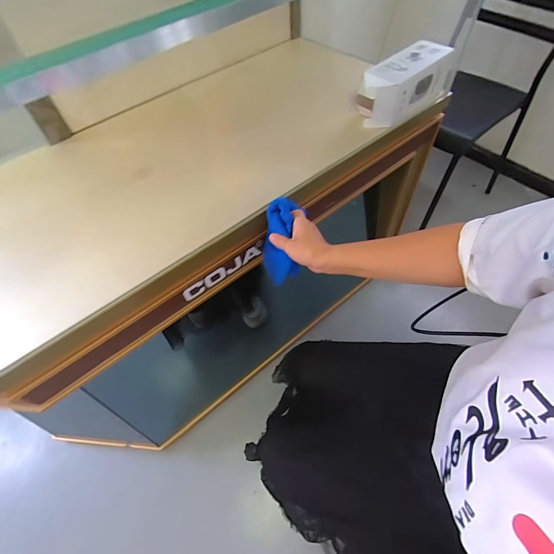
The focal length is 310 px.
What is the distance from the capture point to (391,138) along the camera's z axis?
2.176ft

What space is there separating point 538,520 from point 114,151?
0.906m

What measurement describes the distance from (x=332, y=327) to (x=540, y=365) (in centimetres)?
92.9

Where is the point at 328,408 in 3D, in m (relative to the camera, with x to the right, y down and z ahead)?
(0.093, 0.239, 0.562)

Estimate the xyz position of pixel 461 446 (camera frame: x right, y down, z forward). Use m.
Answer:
(0.165, 0.152, 0.279)

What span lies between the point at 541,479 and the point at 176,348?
1056 millimetres

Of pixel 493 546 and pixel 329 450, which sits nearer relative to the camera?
pixel 493 546

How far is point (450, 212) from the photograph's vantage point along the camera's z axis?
136.3 centimetres

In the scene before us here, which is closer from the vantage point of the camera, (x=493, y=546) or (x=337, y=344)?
(x=493, y=546)

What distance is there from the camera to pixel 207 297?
2.053ft

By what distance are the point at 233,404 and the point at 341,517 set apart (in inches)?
23.51

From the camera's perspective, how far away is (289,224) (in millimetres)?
539

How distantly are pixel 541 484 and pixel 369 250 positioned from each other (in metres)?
0.313

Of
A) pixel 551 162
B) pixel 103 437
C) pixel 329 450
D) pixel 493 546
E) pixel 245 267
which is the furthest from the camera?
pixel 551 162

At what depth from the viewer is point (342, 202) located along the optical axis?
2.355 feet

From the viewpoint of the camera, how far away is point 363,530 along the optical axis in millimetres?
422

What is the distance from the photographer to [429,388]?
1.605 ft

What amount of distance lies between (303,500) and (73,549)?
1.894 meters

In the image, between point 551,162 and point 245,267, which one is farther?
point 551,162

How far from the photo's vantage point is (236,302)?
1.193 metres

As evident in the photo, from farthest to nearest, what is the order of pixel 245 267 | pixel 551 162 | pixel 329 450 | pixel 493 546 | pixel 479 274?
pixel 551 162 > pixel 245 267 > pixel 329 450 > pixel 479 274 > pixel 493 546

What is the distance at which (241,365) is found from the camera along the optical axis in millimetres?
1206

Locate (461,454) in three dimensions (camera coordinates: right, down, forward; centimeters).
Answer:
(16.4, 15.8, 27.6)
